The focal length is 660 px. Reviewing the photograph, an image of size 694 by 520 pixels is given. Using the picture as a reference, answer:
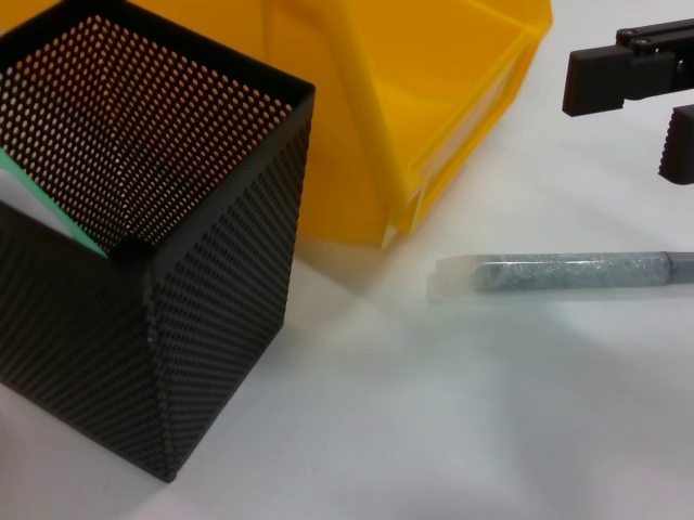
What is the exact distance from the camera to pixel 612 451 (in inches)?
9.21

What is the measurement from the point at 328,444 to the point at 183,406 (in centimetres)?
5.9

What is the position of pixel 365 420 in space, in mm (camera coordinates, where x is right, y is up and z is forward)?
(9, -55, 230)

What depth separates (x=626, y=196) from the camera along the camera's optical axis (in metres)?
0.320

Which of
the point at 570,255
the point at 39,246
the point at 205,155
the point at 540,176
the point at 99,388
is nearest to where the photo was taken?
the point at 39,246

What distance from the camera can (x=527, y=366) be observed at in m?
0.252

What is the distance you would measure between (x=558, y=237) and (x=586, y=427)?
9.2cm

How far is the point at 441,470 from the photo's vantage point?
22.2 cm

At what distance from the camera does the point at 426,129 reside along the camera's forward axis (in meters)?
0.325

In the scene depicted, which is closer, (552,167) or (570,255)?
(570,255)

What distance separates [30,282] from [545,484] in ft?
0.565

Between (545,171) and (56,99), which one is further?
(545,171)

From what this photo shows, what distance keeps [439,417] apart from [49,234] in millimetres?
153

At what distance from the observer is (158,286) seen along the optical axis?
0.132 metres

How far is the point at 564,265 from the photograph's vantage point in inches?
10.69

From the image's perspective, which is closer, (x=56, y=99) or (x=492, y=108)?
(x=56, y=99)

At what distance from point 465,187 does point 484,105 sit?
4.8 cm

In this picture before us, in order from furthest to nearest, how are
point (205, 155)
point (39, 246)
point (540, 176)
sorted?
1. point (540, 176)
2. point (205, 155)
3. point (39, 246)

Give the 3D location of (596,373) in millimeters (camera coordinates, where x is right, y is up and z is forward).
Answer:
(98, -42, 254)

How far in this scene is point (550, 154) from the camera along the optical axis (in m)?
0.333

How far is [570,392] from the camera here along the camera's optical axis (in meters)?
0.247

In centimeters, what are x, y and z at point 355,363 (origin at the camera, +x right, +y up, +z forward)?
(0.6, -3.7, 24.3)

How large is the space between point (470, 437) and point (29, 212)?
0.157 metres
